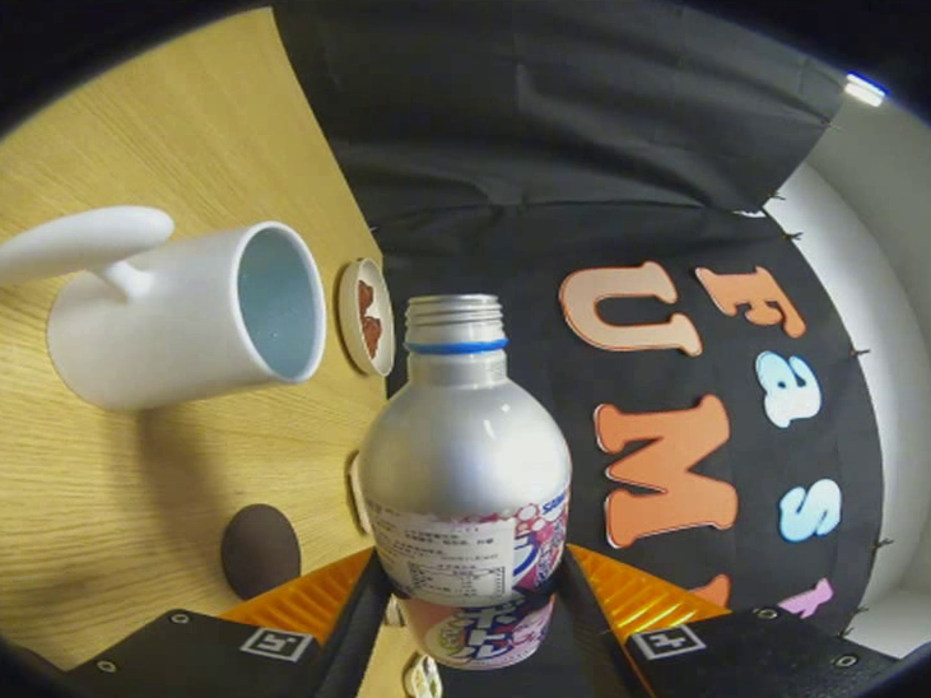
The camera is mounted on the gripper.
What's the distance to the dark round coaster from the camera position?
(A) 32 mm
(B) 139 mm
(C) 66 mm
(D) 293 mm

(D) 293 mm

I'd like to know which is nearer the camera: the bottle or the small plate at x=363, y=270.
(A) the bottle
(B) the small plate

(A) the bottle

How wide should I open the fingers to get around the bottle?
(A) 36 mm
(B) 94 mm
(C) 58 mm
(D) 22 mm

(C) 58 mm

